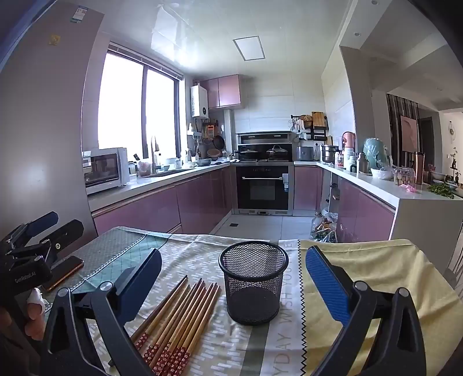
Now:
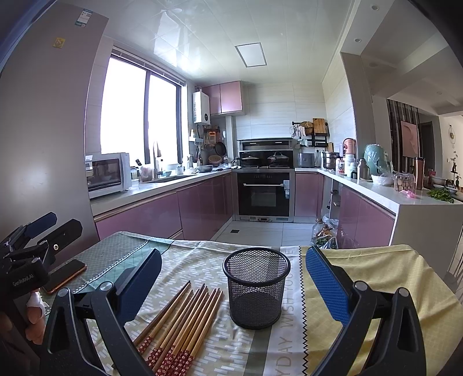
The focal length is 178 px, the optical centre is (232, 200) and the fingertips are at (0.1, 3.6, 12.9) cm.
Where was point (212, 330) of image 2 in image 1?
[209, 326]
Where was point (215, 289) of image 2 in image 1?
[212, 284]
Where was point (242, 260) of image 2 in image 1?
[239, 254]
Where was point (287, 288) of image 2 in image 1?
[286, 282]
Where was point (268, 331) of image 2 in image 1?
[266, 327]
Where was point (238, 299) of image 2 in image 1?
[235, 295]
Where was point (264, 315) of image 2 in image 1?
[262, 310]
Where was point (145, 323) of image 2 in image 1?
[142, 319]
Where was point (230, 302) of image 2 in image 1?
[227, 297]
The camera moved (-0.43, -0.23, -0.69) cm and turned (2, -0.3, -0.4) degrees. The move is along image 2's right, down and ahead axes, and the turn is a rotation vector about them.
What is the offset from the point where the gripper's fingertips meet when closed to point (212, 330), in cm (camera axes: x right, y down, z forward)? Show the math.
Match in image 1: (209, 326)
Lens distortion: too large to triangulate
Estimated depth ≈ 20.7 cm
Right of the camera ≈ -2.9 cm
Down from the camera ≈ 19.0 cm
From the fingertips = (right, down, depth) - fingertips = (-2.9, 19.0, 20.7) - (0.1, 3.6, 12.9) = (-3.0, 15.4, 7.8) cm
Between the fingers? no
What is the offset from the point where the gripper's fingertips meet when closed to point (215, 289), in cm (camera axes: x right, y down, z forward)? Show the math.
Match in image 1: (212, 284)
Lens distortion: small
With the camera's turn undone = (212, 284) rotated by (-2, 0.3, 0.4) degrees = (212, 292)
Parallax in x = 212 - 215 = -3 px, too small to triangulate
Estimated depth ≈ 30.0 cm
Right of the camera ≈ -3.2 cm
Down from the camera ≈ 16.5 cm
From the fingertips = (right, down, depth) - fingertips = (-3.2, 16.5, 30.0) - (0.1, 3.6, 12.9) = (-3.3, 12.9, 17.1) cm
Between the fingers? no
